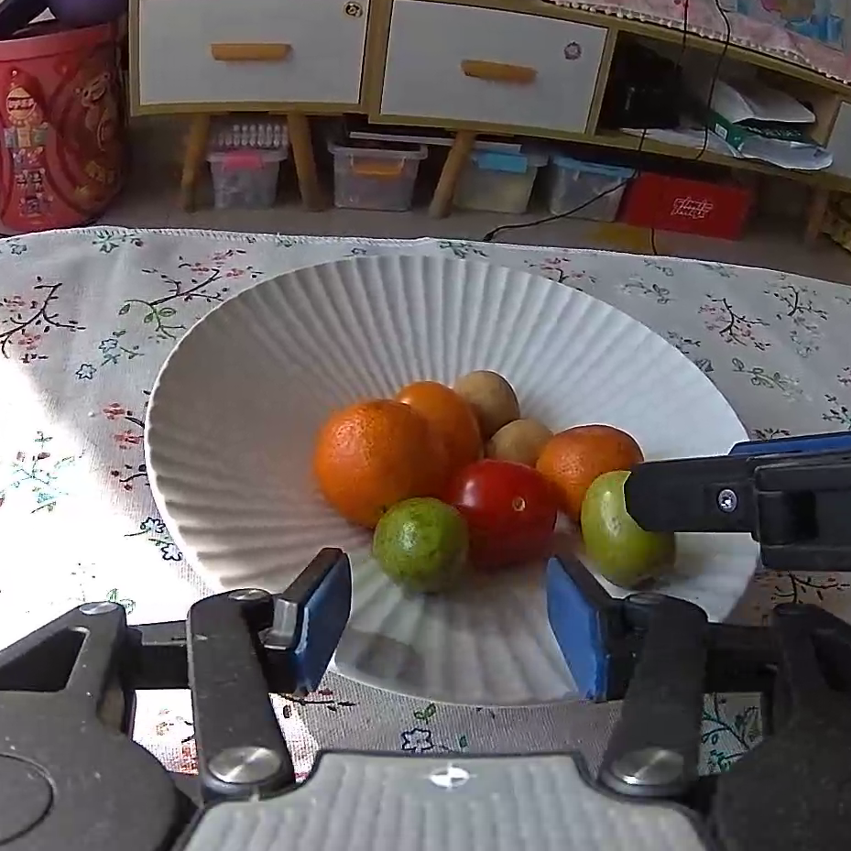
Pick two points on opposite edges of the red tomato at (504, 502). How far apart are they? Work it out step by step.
Actual size ≈ 3.4 cm
Edges: (490, 459), (525, 562)
Apparent size = √((525 − 490)² + (562 − 459)²) = 109 px
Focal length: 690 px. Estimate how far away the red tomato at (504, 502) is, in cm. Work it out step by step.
Depth = focal length × actual size ÷ apparent size = 690 × 3.4 ÷ 109 = 21.5 cm
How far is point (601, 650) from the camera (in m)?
0.100
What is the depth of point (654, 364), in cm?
27.0
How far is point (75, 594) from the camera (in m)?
0.183
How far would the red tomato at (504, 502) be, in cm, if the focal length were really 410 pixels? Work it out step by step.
Depth = focal length × actual size ÷ apparent size = 410 × 3.4 ÷ 109 = 12.8 cm
